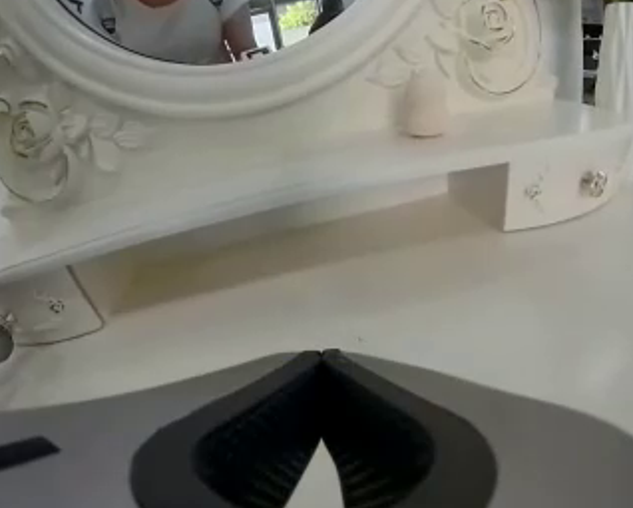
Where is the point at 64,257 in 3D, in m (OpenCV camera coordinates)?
(-0.185, 0.009, 0.185)

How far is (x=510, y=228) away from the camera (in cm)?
24.1

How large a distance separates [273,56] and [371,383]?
0.26 meters

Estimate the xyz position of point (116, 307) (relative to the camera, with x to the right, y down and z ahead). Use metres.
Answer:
(-0.197, 0.058, 0.268)

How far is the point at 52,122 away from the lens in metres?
0.23

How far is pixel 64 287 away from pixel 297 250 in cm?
21.3

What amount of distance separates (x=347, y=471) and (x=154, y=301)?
0.24 meters

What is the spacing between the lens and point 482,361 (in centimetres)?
16.3

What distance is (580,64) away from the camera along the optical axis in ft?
0.97

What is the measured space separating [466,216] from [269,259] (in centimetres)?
20.1

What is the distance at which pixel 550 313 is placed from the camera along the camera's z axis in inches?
6.79

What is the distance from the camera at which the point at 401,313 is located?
20.6cm

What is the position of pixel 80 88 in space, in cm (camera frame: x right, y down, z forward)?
(-23.2, -15.2, 21.9)

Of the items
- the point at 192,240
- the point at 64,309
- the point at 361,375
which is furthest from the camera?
the point at 192,240

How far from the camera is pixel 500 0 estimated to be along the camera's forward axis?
0.704 feet

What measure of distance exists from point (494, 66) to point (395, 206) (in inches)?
7.50

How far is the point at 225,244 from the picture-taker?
32.6 cm

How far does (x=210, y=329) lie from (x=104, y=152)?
0.21 m

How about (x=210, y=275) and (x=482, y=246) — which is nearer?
(x=482, y=246)

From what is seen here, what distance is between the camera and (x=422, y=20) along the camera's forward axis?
229 mm

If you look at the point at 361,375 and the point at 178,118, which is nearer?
the point at 361,375

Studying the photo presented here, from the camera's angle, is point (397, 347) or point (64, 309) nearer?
point (397, 347)

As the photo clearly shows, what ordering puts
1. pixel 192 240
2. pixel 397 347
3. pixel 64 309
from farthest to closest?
1. pixel 192 240
2. pixel 64 309
3. pixel 397 347
